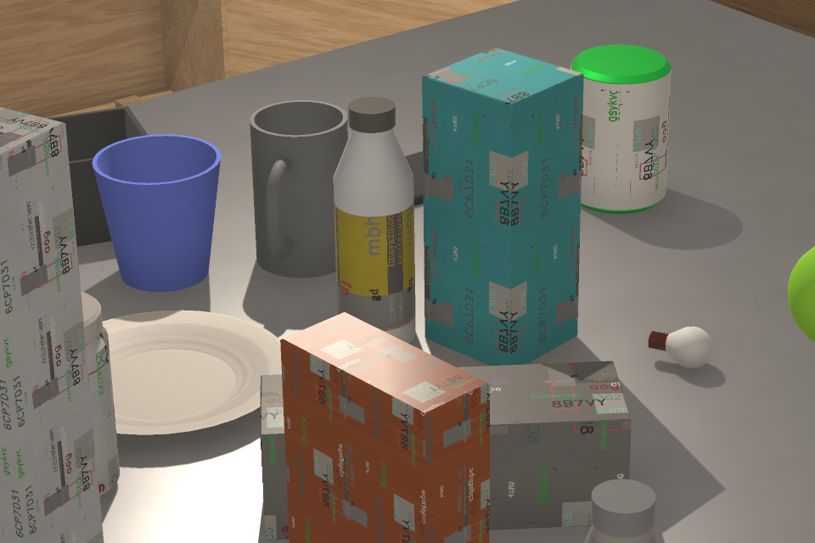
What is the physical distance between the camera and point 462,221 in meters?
1.347

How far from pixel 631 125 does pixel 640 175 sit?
42mm

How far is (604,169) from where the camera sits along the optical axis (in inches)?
61.62

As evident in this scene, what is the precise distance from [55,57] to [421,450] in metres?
1.600

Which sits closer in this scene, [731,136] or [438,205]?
[438,205]

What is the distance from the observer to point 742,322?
4.672ft

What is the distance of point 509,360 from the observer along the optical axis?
1360 mm

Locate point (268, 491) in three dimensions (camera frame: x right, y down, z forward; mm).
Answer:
(-77, 123, 1181)

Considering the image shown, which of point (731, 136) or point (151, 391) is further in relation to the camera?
point (731, 136)

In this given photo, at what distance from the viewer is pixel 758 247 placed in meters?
1.529

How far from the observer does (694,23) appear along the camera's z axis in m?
1.959

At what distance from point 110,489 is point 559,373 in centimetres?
26.9

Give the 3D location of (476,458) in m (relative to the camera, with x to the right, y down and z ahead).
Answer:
(0.032, 0.088, 0.994)

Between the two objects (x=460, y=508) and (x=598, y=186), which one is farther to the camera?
(x=598, y=186)

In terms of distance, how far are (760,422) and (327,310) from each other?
31.5cm

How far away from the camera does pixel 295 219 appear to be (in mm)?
1474

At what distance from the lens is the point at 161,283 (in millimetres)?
1473

